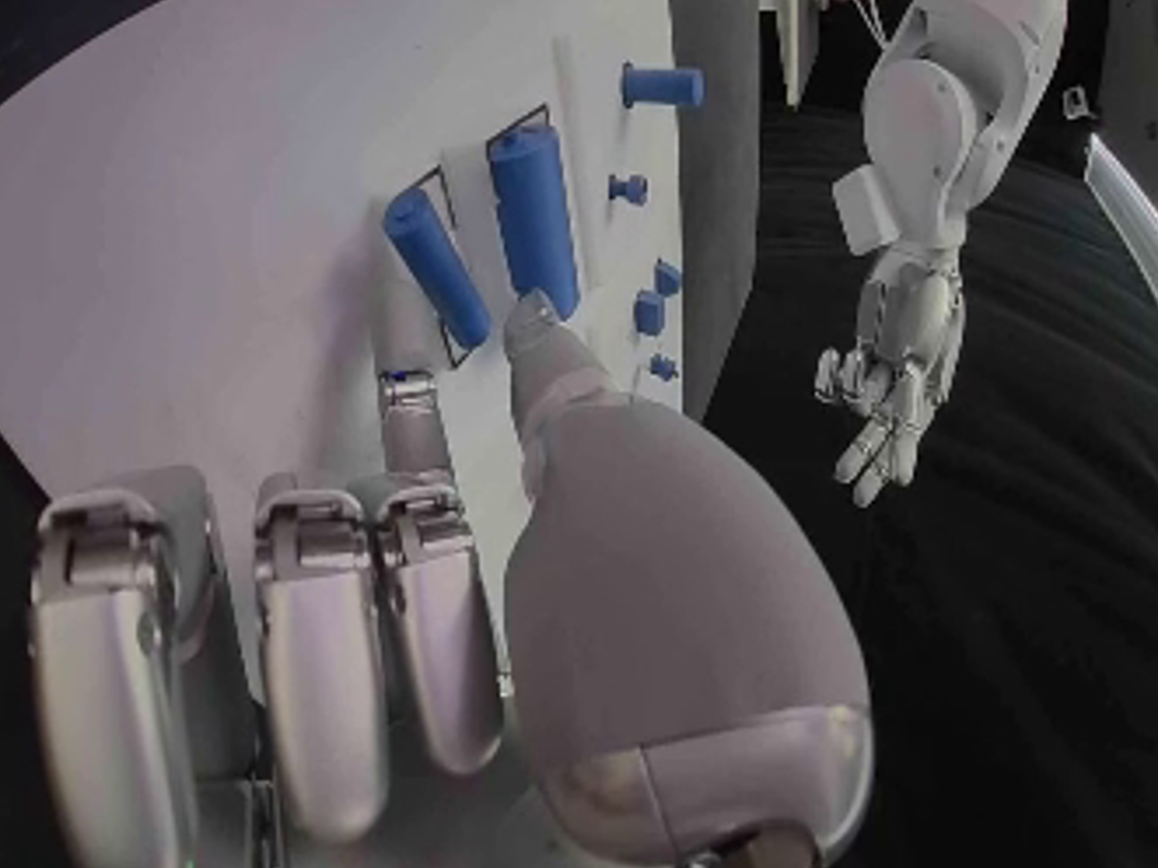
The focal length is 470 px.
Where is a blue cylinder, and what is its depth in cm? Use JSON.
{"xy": [526, 173], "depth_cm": 15.1}
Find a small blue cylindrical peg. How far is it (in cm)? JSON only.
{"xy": [638, 85], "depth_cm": 22.5}
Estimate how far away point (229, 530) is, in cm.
12.0
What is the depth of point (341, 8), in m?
0.11
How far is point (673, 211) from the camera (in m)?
0.34
